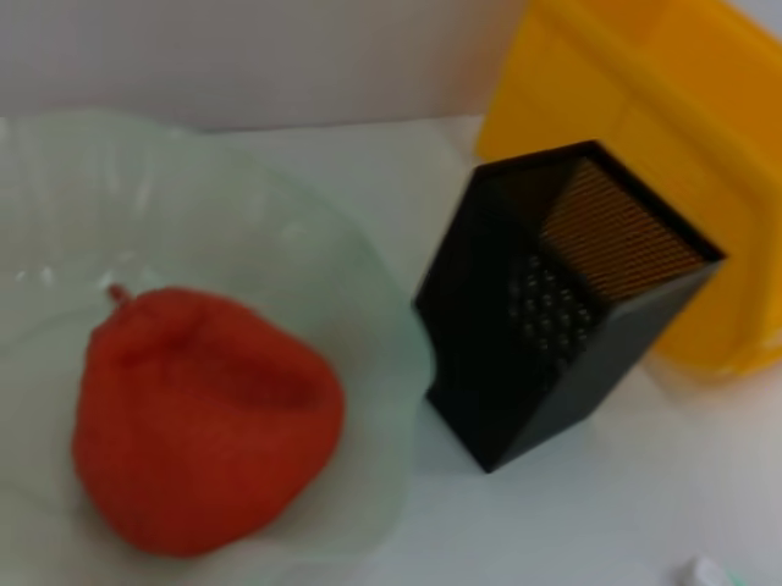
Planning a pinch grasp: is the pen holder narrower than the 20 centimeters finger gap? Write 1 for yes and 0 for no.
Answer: 1
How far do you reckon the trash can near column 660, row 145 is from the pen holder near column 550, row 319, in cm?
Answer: around 14 centimeters
